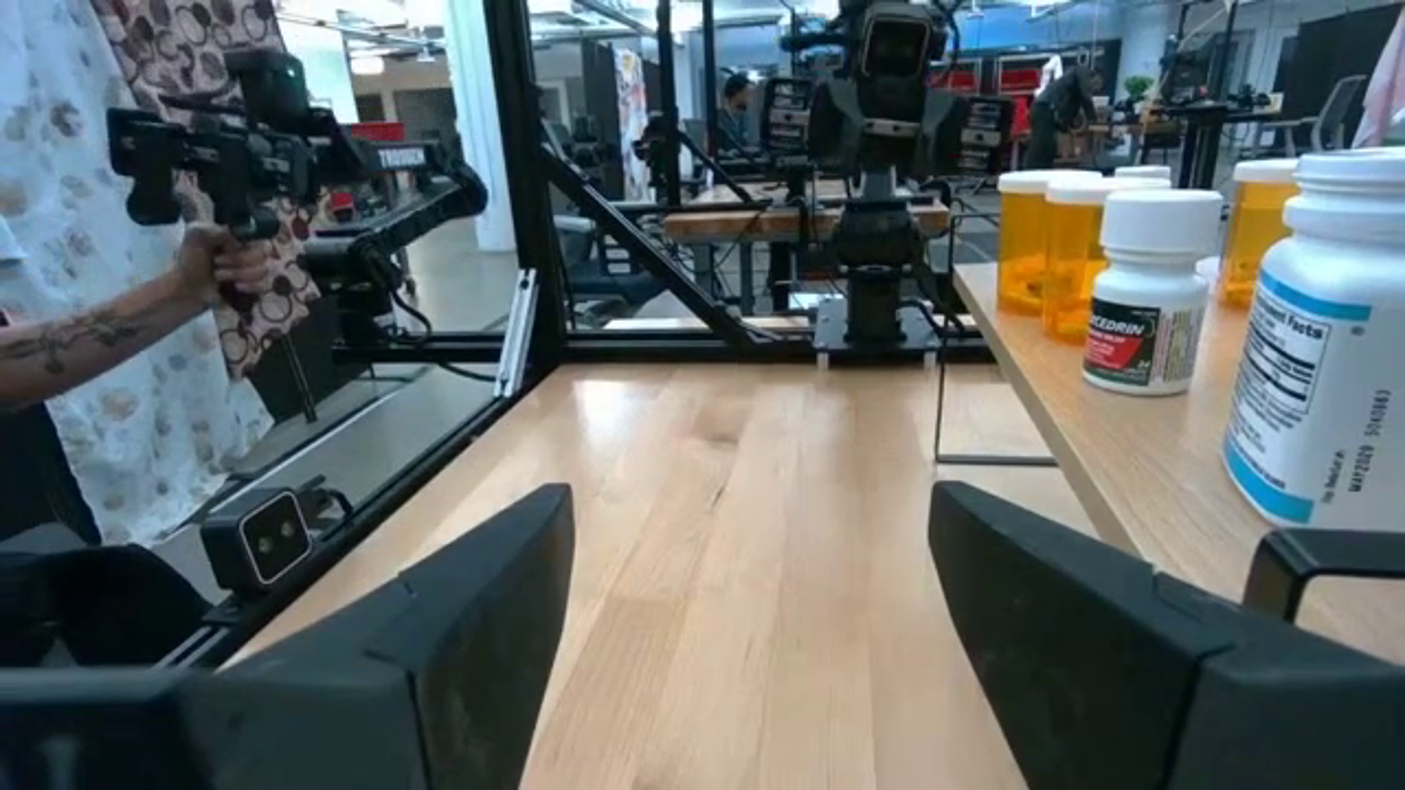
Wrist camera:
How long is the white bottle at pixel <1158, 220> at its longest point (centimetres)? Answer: 6.9
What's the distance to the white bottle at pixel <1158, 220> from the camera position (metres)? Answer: 0.229
